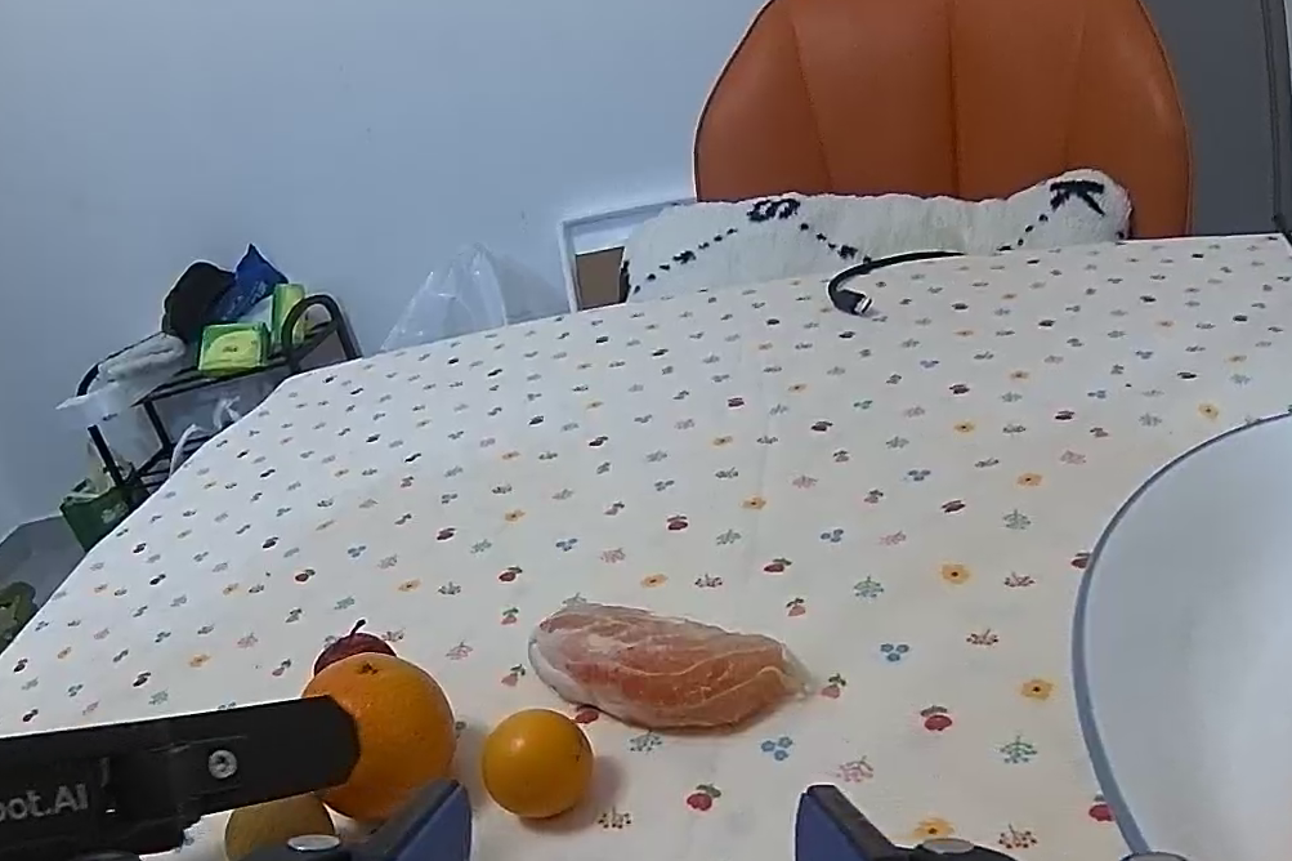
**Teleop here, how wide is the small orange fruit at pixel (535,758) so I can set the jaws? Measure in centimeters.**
About 2.5 centimeters across.

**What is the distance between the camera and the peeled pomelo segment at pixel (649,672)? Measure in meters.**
I'd say 0.224 meters.

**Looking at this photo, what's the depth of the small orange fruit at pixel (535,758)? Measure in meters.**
Roughly 0.208 meters from the viewpoint.

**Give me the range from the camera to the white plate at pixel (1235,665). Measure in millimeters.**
Its depth is about 183 millimeters.

